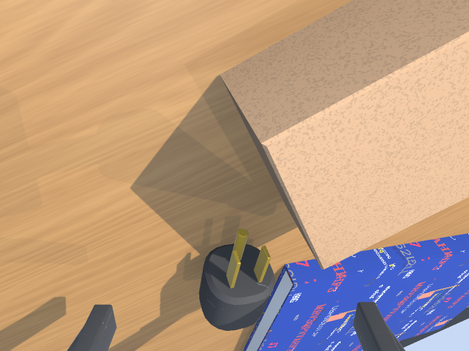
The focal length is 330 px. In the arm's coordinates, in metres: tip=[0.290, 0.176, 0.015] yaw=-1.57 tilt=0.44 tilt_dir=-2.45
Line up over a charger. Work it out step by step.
Charger: at (240, 294)
Where the gripper would land: (207, 227)
Error right in the image ≈ 0.006 m
Error up in the image ≈ -0.014 m
Image right, in the arm's axes = (cos(yaw), sin(yaw)) = (cos(-1.57), sin(-1.57)) = (0.001, -1.000)
Image up, in the arm's axes = (-sin(yaw), cos(yaw)) = (1.000, 0.001)
Move = error right * image right + error up * image up = 0.006 * (0.001, -1.000) + (-0.014) * (1.000, 0.001) = (-0.014, -0.006) m
New position = tip + move = (0.290, 0.176) + (-0.014, -0.006) = (0.276, 0.170) m
Distance to move = sqrt((-0.014)^2 + (-0.006)^2) = 0.015 m
Lined up to begin with (within 0.02 m)? 0.015 < 0.02, so yes
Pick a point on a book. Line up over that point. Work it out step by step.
Book: at (379, 275)
Where the gripper would land: (207, 227)
Error right in the image ≈ 0.102 m
Error up in the image ≈ -0.072 m
Image right, in the arm's axes = (cos(yaw), sin(yaw)) = (cos(-1.57), sin(-1.57)) = (0.001, -1.000)
Image up, in the arm's axes = (-sin(yaw), cos(yaw)) = (1.000, 0.001)
Move = error right * image right + error up * image up = 0.102 * (0.001, -1.000) + (-0.072) * (1.000, 0.001) = (-0.072, -0.102) m
New position = tip + move = (0.290, 0.176) + (-0.072, -0.102) = (0.218, 0.074) m
Distance to move = sqrt((-0.072)^2 + (-0.102)^2) = 0.125 m
Lined up to begin with (within 0.02 m)? 0.125 >= 0.02, so no
